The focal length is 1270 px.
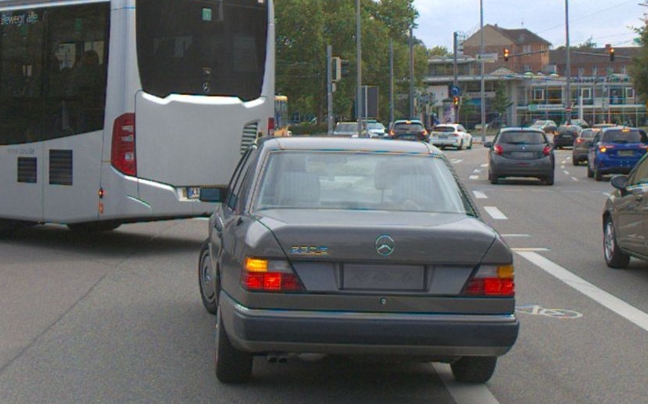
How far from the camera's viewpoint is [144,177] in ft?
46.5

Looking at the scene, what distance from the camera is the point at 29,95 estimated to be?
16012 millimetres

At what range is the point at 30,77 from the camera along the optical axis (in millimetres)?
15998

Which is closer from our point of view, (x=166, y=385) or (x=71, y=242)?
(x=166, y=385)

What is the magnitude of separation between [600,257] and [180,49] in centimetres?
549

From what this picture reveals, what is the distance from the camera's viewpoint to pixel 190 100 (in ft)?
47.6

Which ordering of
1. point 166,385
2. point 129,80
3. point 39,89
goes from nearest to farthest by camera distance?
point 166,385
point 129,80
point 39,89

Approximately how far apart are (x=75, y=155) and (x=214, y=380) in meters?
7.69

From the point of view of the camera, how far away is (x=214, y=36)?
48.7 feet

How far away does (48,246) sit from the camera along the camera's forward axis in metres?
15.5

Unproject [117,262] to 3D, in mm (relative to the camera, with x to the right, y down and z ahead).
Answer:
(-2285, 635, 13983)

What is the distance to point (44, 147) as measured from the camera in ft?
49.4

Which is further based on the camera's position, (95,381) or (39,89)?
(39,89)

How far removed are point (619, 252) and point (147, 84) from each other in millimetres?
5531

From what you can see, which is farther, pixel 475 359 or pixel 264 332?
pixel 475 359

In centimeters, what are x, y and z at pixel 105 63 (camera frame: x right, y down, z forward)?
(-258, -156, 1485)

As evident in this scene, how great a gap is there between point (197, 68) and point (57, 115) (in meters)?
1.85

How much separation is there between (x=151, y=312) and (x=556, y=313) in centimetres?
335

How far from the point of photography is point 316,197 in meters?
7.29

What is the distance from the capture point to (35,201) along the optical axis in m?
15.2

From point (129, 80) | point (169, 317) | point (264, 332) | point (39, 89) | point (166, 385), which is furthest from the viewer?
point (39, 89)

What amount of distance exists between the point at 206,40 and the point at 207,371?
734 centimetres

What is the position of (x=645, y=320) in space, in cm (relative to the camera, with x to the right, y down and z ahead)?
(258, 90, 1040)
